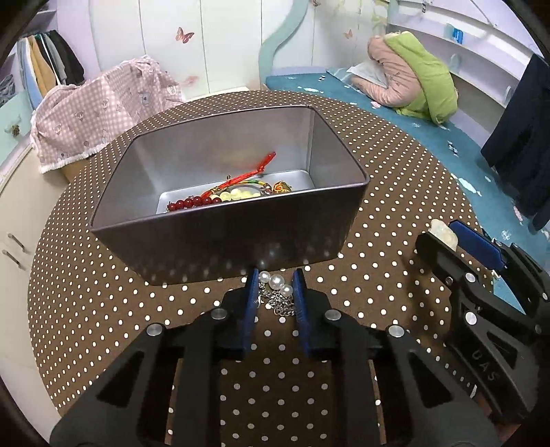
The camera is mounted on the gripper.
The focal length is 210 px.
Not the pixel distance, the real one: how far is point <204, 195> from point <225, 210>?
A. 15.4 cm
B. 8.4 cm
B
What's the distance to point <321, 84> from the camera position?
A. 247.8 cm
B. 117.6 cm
B
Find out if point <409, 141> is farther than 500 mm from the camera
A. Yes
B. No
B
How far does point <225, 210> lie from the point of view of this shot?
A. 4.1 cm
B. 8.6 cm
B
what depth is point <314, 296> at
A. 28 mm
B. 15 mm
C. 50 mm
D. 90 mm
D
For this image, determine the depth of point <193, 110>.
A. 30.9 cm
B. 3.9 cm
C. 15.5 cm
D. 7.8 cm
A
